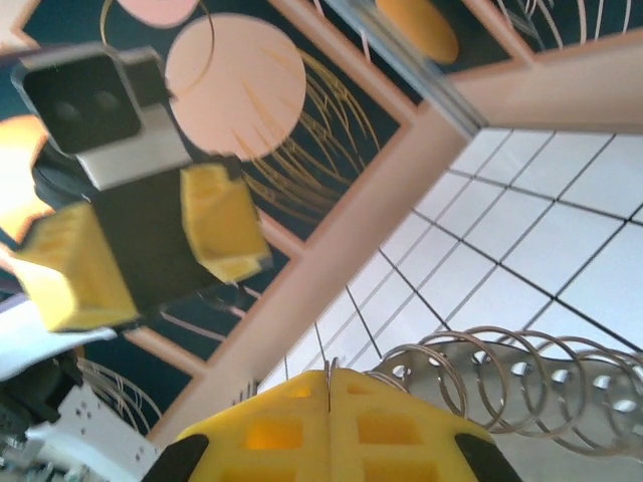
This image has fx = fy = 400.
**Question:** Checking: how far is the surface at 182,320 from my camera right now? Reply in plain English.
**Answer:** The distance between the lens and the surface at 182,320 is 84.1 cm.

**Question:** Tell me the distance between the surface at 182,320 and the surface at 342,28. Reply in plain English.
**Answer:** A string stretched from the surface at 182,320 to the surface at 342,28 would measure 65.9 cm.

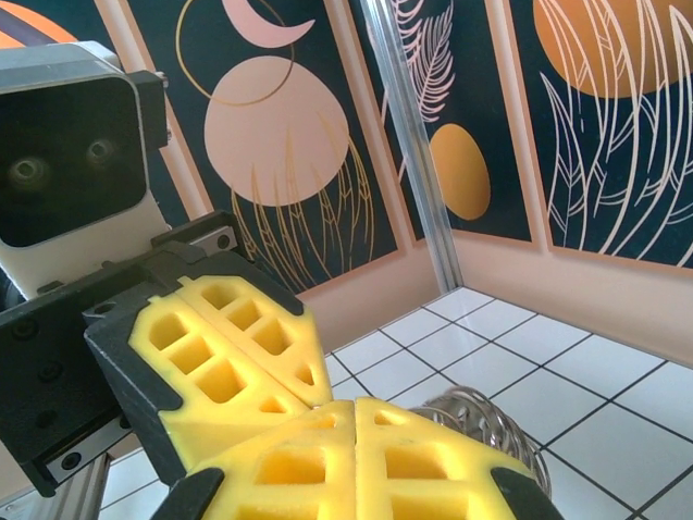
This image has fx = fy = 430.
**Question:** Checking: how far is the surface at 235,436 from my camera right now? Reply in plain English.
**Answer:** The distance between the lens and the surface at 235,436 is 10.0 cm.

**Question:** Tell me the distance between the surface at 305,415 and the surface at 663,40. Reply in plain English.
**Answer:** A string stretched from the surface at 305,415 to the surface at 663,40 would measure 51.3 cm.

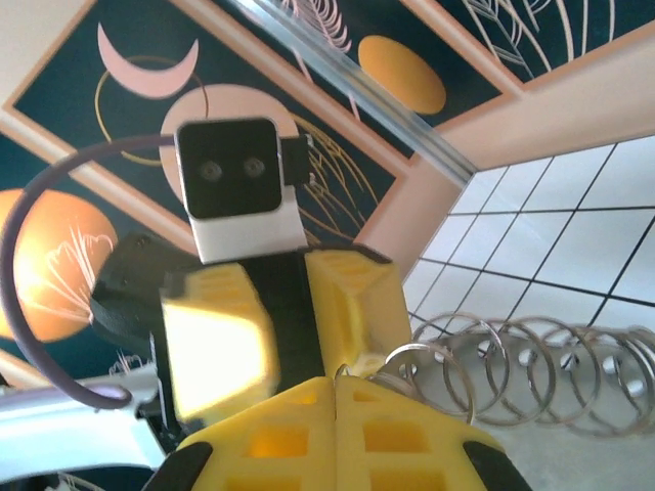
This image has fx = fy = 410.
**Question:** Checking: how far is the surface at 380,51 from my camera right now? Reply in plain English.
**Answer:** The distance between the lens and the surface at 380,51 is 66.2 cm.

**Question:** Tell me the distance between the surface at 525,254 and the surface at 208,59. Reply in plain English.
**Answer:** A string stretched from the surface at 525,254 to the surface at 208,59 would measure 61.8 cm.

